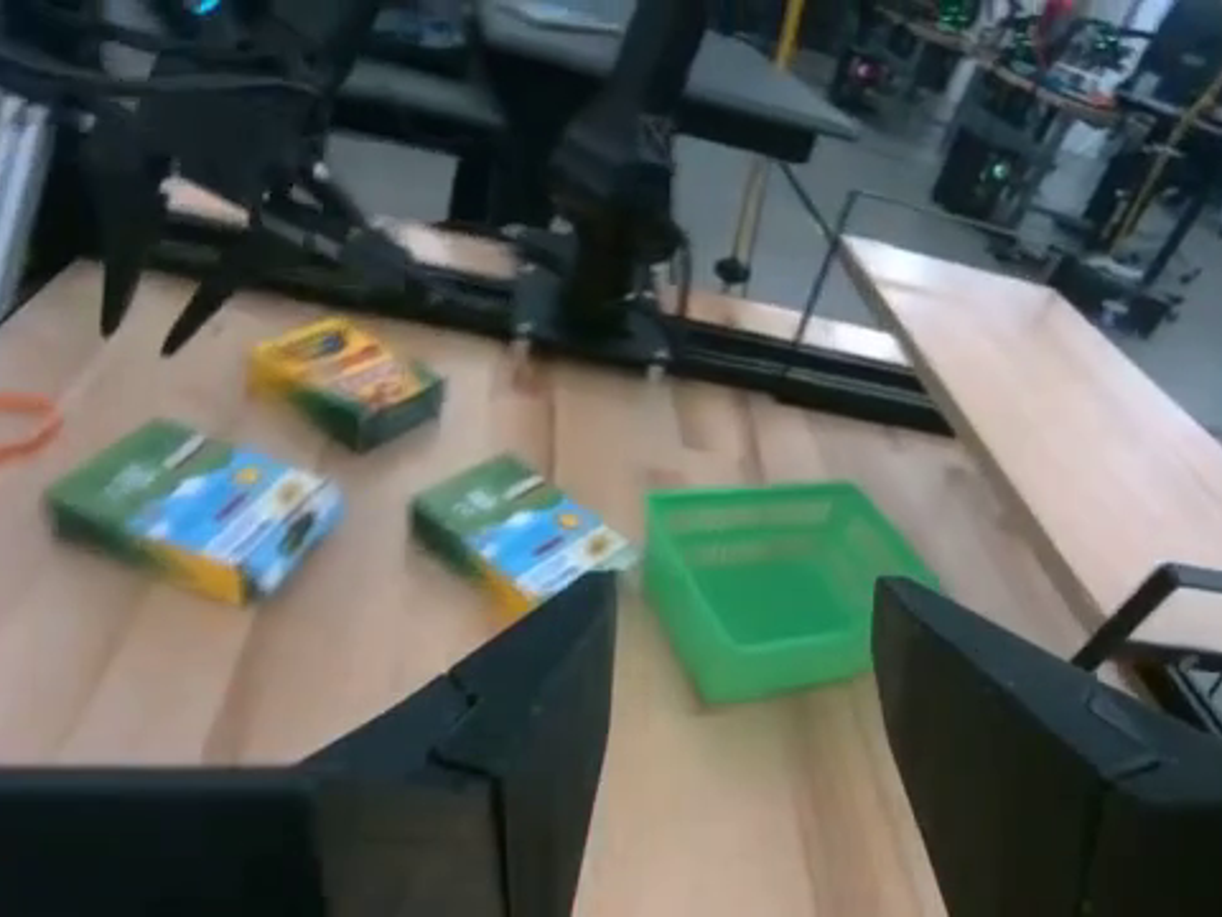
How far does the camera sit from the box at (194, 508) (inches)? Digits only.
15.2
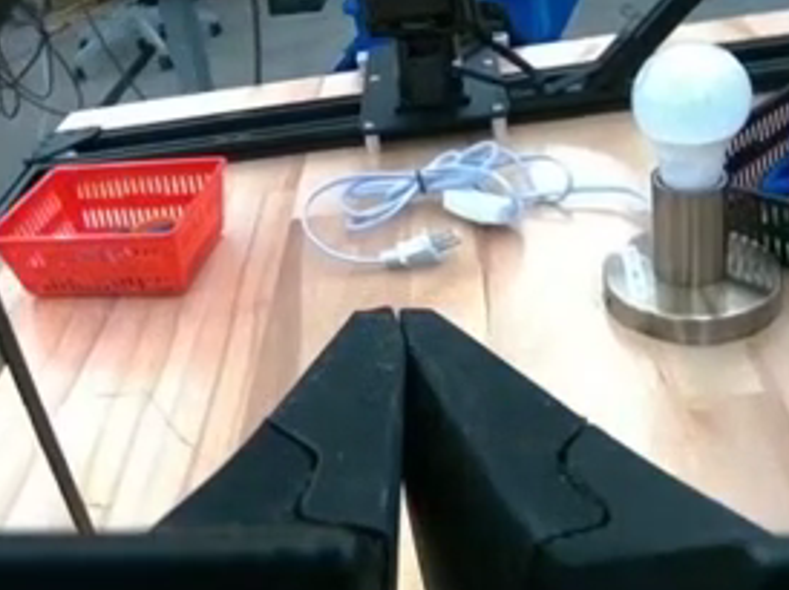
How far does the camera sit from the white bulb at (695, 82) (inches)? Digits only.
18.7
